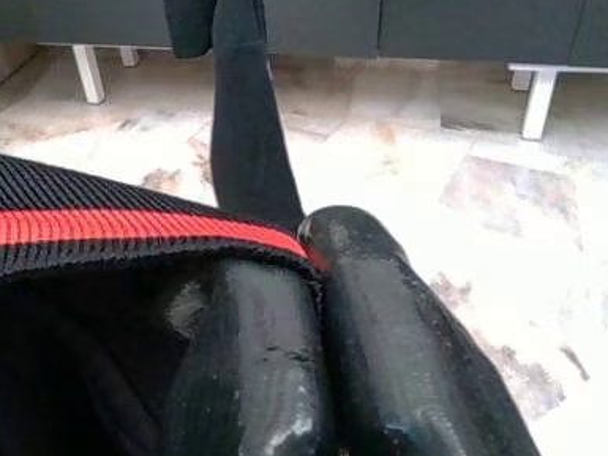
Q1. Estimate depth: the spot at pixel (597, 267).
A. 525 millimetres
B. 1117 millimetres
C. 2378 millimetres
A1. B

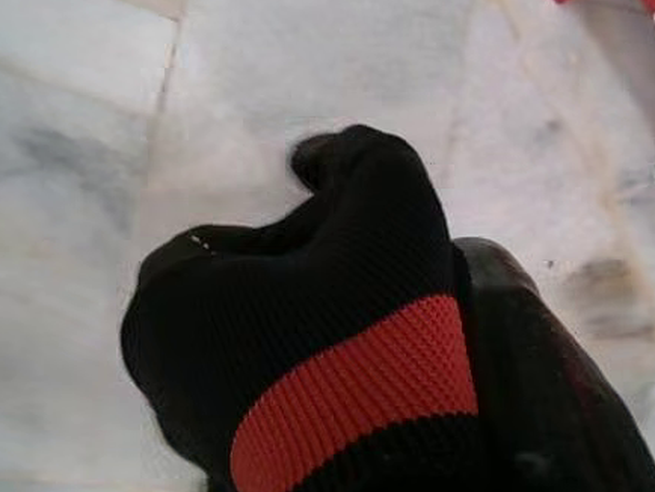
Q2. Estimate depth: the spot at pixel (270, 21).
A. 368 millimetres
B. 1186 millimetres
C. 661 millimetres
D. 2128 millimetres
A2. C

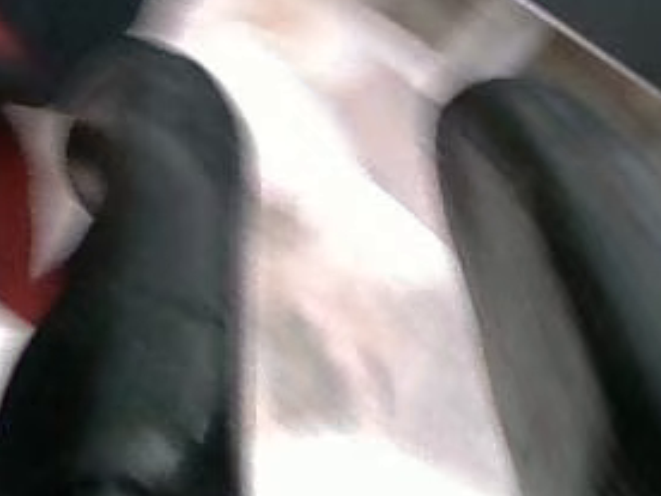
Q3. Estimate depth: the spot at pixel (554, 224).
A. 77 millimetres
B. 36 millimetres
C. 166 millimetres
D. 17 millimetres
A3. A

